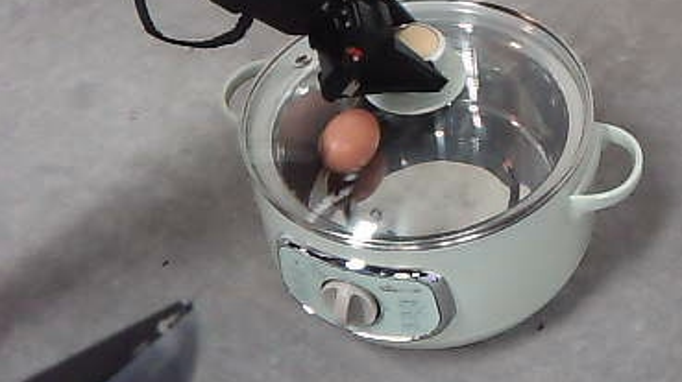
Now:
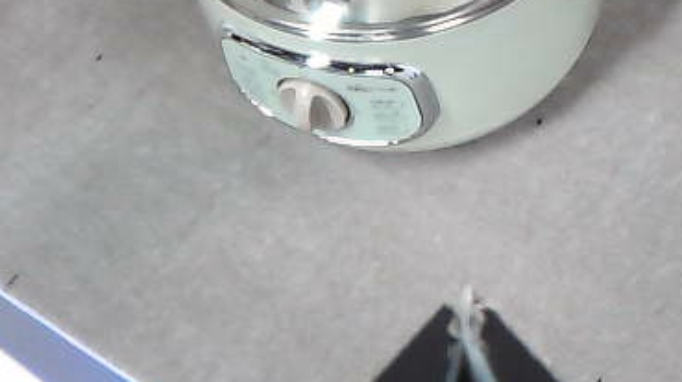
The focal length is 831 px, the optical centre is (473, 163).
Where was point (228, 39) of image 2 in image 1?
[285, 247]
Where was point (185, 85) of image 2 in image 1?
[236, 288]
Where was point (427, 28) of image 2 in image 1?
[448, 241]
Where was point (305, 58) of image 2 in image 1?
[346, 262]
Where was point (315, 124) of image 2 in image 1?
[350, 320]
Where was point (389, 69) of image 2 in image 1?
[415, 273]
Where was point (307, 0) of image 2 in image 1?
[347, 217]
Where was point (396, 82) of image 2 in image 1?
[420, 284]
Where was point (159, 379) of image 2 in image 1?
out of view
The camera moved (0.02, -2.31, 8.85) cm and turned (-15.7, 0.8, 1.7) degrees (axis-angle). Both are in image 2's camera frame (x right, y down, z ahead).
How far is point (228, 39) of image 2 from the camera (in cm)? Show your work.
In image 1: (285, 247)
Lens distortion: small
Without the rotation = (285, 247) rotated by (15.7, -0.8, -1.7) degrees = (270, 23)
Parallax in x = 270 - 228 = 42 px
Pixels from centre = 270 - 473 = -203 px
Depth = (focal length * move right - pixels from centre * move ahead) / parallax = (831 * 0.02 - (-203) * 8.85) / 42 = (16.62 - (-1796.55)) / 42 = 1813.17 / 42 = 43.2 cm
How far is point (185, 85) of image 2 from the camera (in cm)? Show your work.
In image 1: (236, 288)
Lens distortion: small
Without the rotation = (236, 288) rotated by (15.7, -0.8, -1.7) degrees = (225, 66)
Parallax in x = 225 - 185 = 40 px
Pixels from centre = 225 - 473 = -248 px
Depth = (focal length * move right - pixels from centre * move ahead) / parallax = (831 * 0.02 - (-248) * 8.85) / 40 = (16.62 - (-2194.8)) / 40 = 2211.42 / 40 = 55.3 cm
